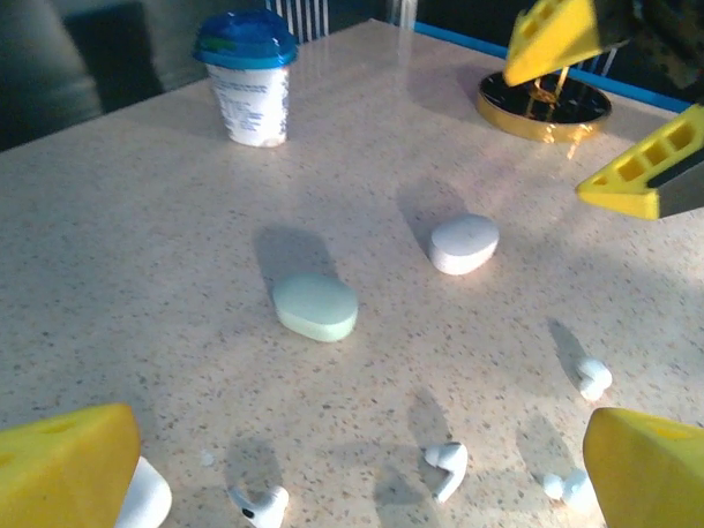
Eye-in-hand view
**What is the depth value of the surface at (x=627, y=385) in inches?**
About 11.2 inches from the camera.

**what is distance between the surface at (x=515, y=122) and the surface at (x=627, y=385)
Measure in inches.**
Best guess: 12.7 inches.

**what is distance of the surface at (x=515, y=122) to the camera
Measure in inches.**
Somewhere near 19.8 inches.

**Compute the depth of the surface at (x=368, y=508) in camera coordinates. Measure in inches.**
The camera is 9.1 inches from the surface at (x=368, y=508).

